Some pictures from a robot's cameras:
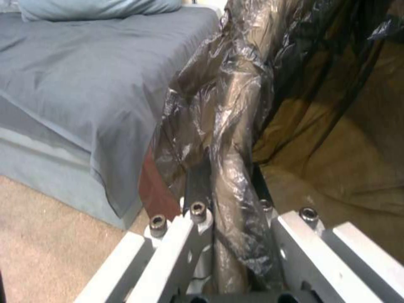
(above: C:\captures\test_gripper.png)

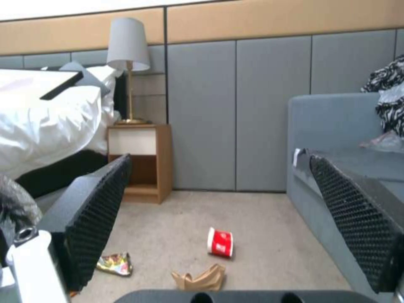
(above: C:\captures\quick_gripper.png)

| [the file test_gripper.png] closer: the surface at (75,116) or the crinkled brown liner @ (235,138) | crinkled brown liner @ (235,138) |
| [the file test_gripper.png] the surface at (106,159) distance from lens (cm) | 37.4 |
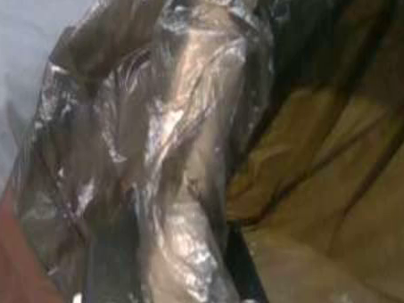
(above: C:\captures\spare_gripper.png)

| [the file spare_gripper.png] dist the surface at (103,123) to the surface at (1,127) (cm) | 27.0 |
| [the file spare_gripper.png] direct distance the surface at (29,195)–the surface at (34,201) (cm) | 0.3 |
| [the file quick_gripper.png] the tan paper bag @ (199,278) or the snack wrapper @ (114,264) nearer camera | tan paper bag |
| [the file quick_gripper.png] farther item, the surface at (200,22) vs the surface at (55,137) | surface at (200,22) |
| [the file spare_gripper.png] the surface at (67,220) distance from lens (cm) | 15.0 |
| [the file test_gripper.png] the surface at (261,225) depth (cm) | 8.9 |
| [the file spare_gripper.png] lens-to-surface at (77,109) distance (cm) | 15.1 |
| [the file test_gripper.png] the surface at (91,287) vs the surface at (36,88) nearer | surface at (91,287) |
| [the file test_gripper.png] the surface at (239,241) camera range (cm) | 8.9 |
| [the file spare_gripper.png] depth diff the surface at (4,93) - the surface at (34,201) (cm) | 23.9 |
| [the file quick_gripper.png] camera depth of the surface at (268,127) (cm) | 159.2 |
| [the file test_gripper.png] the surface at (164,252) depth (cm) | 7.9 |
